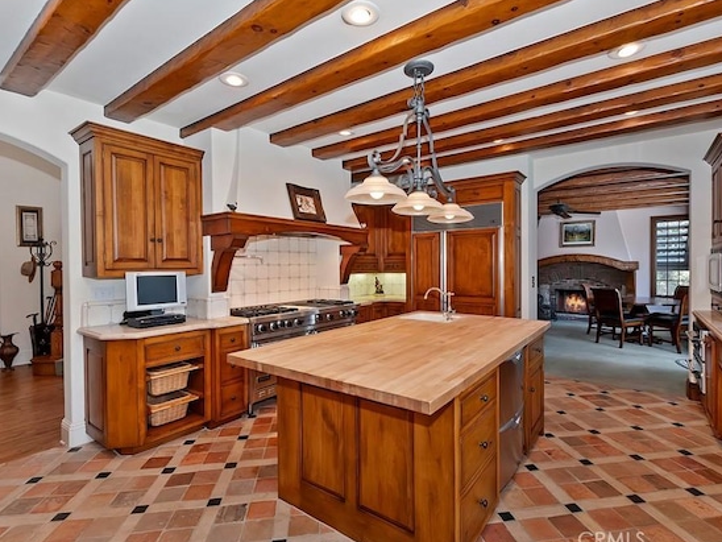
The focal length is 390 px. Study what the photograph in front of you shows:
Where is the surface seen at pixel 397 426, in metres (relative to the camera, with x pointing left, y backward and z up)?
(-0.16, -1.67, -0.67)

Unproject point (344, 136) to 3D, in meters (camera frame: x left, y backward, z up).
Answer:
(0.16, -3.92, 1.35)

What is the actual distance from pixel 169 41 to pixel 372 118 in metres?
1.48

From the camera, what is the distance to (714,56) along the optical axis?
214 cm

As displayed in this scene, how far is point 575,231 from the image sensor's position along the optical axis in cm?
887

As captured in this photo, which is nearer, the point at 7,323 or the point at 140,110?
the point at 140,110

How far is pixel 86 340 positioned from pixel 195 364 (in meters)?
0.79

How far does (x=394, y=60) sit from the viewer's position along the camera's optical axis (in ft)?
7.17

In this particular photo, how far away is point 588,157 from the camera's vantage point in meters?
4.28

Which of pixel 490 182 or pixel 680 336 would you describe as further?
pixel 680 336

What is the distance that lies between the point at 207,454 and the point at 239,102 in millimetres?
2627

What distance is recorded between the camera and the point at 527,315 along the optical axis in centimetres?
452

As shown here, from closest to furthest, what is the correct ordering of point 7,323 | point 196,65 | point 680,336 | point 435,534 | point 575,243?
1. point 435,534
2. point 196,65
3. point 7,323
4. point 680,336
5. point 575,243

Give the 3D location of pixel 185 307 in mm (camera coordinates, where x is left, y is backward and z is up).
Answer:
(1612, -3675, -339)

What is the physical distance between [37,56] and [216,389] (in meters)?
2.48

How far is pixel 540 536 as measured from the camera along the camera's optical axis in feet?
6.14

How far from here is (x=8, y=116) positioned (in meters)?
2.79

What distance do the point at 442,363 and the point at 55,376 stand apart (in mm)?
5090

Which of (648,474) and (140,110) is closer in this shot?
(648,474)

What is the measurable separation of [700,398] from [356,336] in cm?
347

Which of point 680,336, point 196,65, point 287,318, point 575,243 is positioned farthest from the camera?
point 575,243

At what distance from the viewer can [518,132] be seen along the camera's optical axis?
11.4ft

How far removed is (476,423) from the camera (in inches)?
68.8
